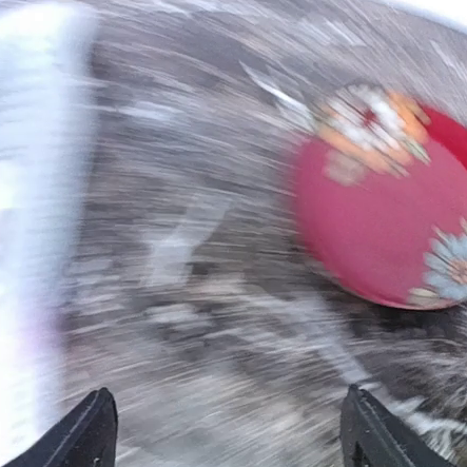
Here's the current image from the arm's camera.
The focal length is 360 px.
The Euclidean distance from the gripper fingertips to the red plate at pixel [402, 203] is 7.3 inches.
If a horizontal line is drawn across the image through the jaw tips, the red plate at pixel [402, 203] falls above it.
